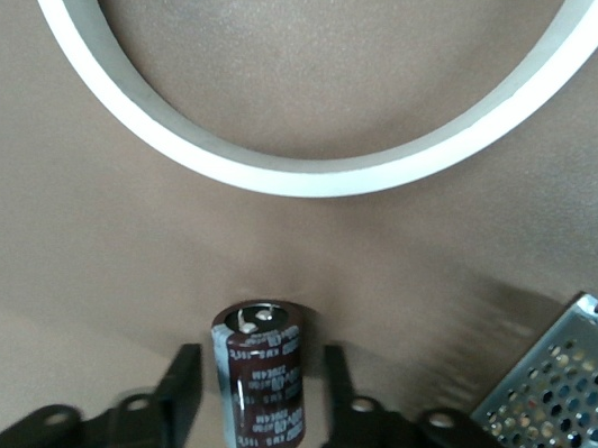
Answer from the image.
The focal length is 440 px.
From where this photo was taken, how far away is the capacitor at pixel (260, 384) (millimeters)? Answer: The capacitor at pixel (260, 384) sits about 138 millimeters away.
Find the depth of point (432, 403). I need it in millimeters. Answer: The camera is 161 millimeters from point (432, 403).
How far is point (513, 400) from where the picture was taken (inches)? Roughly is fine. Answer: It's about 6 inches away.
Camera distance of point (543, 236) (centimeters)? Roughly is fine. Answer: Approximately 14 centimeters.
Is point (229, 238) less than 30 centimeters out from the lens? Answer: yep
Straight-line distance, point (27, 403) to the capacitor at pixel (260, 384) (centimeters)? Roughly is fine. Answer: Roughly 12 centimeters.
